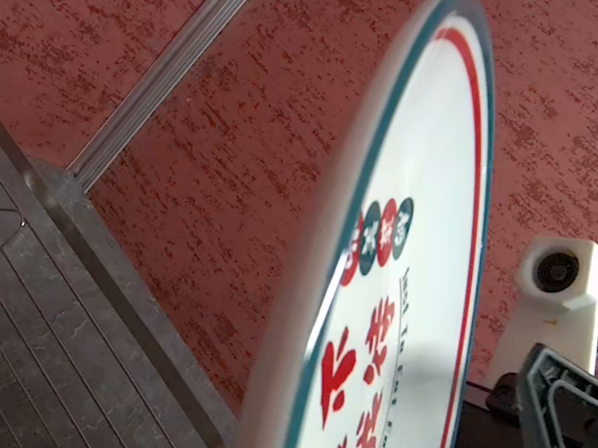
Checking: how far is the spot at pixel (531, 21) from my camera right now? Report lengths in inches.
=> roughly 28.6 in
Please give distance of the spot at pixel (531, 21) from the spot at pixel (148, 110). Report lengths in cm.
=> roughly 52.8 cm
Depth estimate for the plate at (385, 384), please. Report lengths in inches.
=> roughly 7.4 in
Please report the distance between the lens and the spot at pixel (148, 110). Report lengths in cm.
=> roughly 84.2 cm
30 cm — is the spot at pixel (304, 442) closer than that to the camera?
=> yes
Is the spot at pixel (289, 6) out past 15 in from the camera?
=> yes
